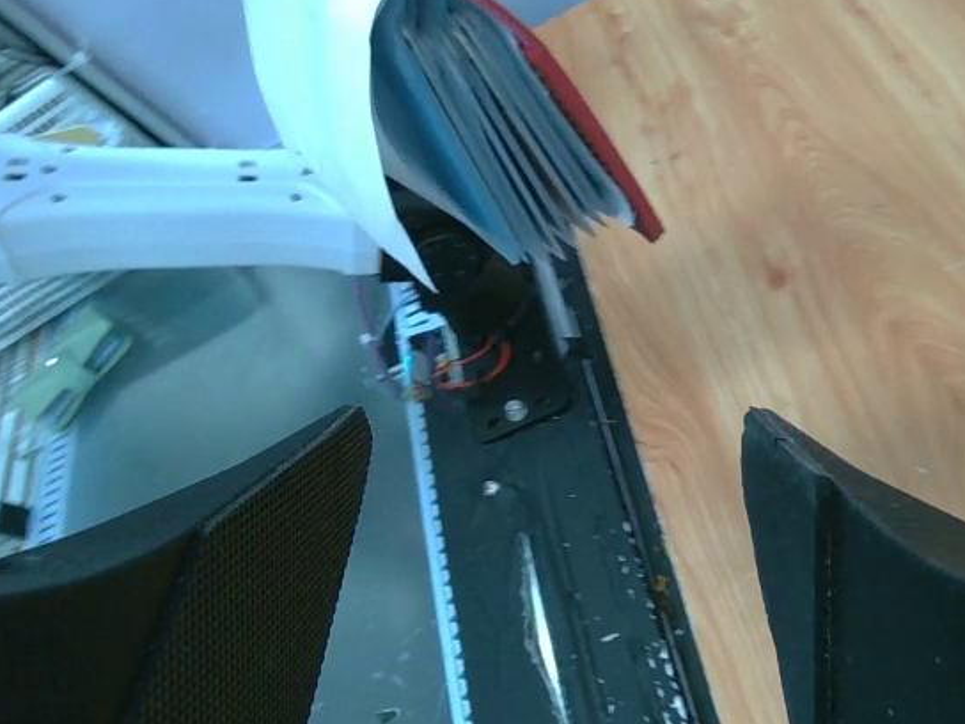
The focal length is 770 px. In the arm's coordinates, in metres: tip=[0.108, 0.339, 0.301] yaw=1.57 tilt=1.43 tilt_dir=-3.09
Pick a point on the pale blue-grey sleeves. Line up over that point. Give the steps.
Pale blue-grey sleeves: at (488, 91)
Where the gripper would land: (781, 649)
Gap right in the picture ≈ 0.004 m
Gap up in the picture ≈ 0.048 m
Picture right, in the arm's axes = (cos(yaw), sin(yaw)) = (cos(1.57), sin(1.57)) = (0.001, 1.000)
Picture up, in the arm's axes = (-sin(yaw), cos(yaw)) = (-1.000, 0.001)
Move = gap right × picture right + gap up × picture up = 0.004 × (0.001, 1.000) + 0.048 × (-1.000, 0.001) = (-0.048, 0.004) m
Target = tip + move = (0.108, 0.339) + (-0.048, 0.004) = (0.060, 0.343) m
Distance to move = √((-0.048)² + 0.004²) = 0.048 m
Already lined up (within 0.02 m)? 0.048 ≥ 0.02, so no
